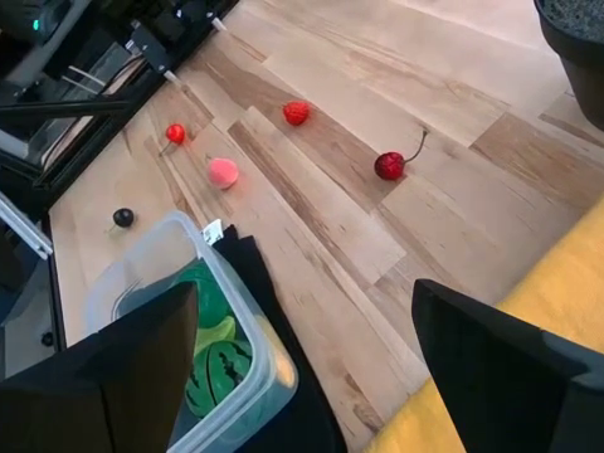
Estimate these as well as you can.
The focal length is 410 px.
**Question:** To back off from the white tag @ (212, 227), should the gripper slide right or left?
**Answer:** right

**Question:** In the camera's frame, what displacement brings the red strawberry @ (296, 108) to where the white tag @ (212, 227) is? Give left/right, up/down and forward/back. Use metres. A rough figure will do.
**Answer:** left: 0.09; down: 0.12; forward: 0.01

